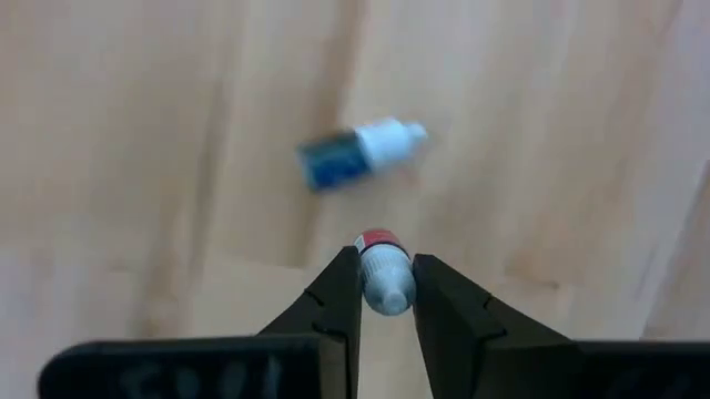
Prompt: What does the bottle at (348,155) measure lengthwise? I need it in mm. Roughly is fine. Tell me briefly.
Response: My estimate is 48 millimetres.

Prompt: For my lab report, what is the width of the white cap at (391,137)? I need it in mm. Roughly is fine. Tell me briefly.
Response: 16 millimetres or so.

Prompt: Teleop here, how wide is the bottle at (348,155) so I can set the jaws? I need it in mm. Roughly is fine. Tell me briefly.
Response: 17 millimetres

